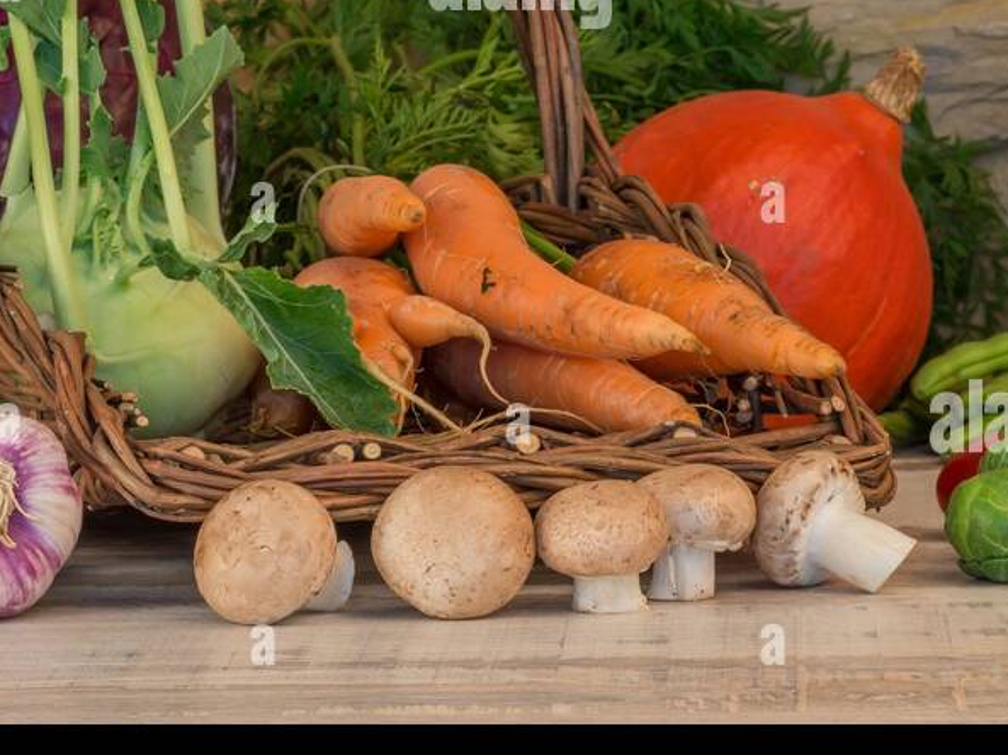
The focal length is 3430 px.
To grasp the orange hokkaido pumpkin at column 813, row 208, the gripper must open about 9.9 cm.
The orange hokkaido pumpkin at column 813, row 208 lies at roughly 104.1 cm from the camera.
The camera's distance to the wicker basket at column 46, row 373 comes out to 86.0 cm.
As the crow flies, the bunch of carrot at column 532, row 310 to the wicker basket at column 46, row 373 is 13.5 cm.
